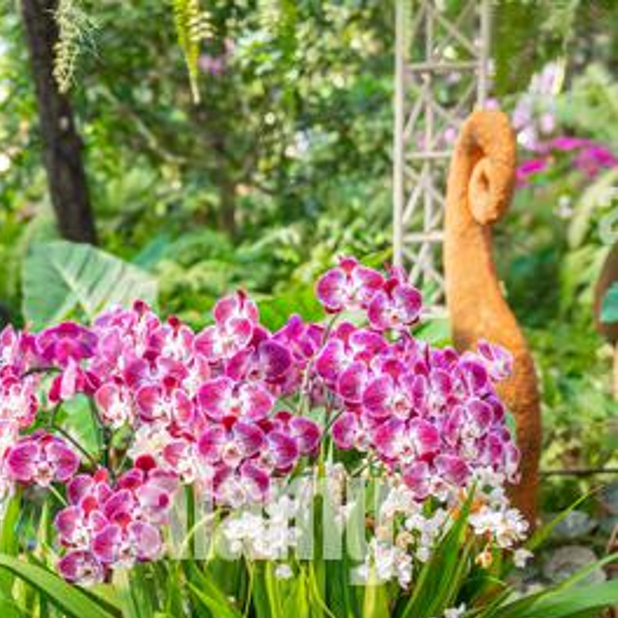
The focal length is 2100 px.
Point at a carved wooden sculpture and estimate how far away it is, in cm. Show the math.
Location: (483, 284)
Edge pixels: (469, 120), (530, 518)
Size in the image = sqrt((530 - 469)^2 + (518 - 120)^2) = 403 px
Real size: about 65.7 cm
Distance = focal length * real size / size in the image = 2100 * 65.7 / 403 = 342.4 cm
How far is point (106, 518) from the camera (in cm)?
238.7
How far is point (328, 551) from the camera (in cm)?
251.0
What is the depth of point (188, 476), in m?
2.39
